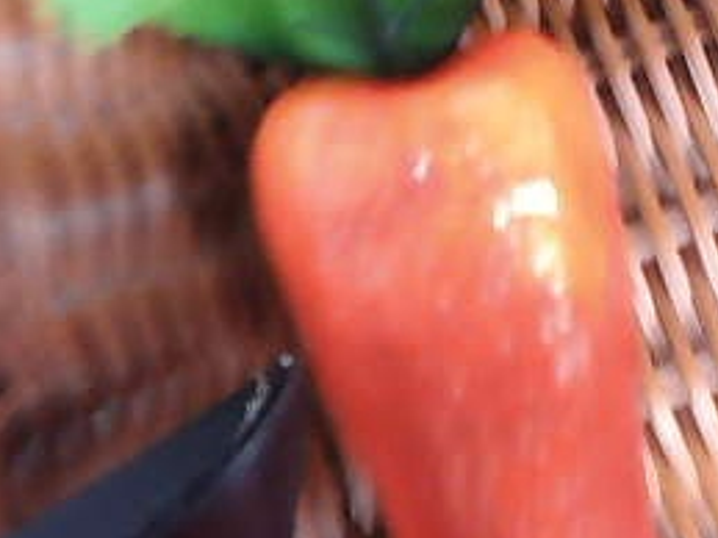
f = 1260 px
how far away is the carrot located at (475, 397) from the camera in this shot It's 14.2 centimetres away.
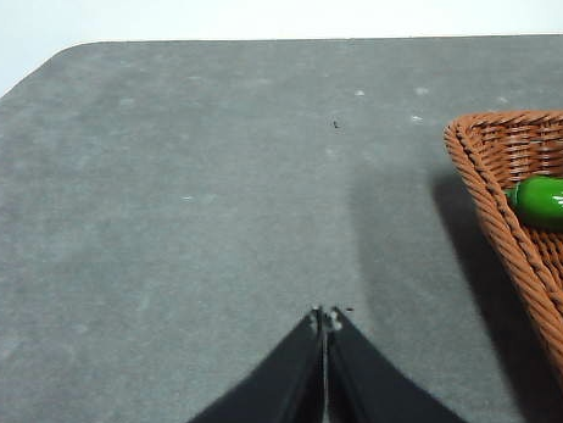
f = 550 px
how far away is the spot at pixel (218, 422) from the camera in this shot It's 8.2 centimetres away.
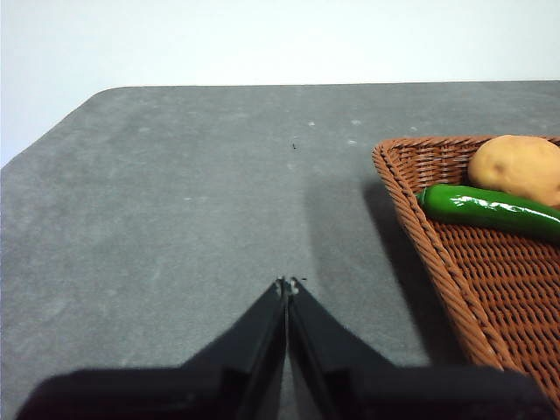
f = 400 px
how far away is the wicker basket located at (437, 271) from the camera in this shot It's 22.2 centimetres away.
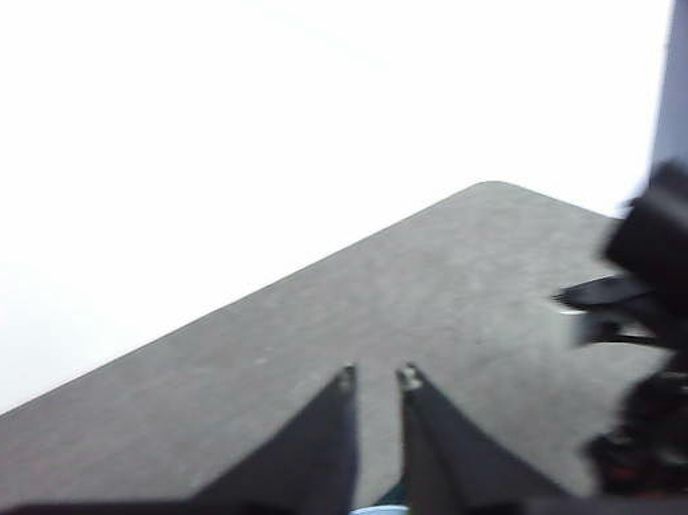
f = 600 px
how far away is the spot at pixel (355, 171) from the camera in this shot It's 89.1 centimetres away.
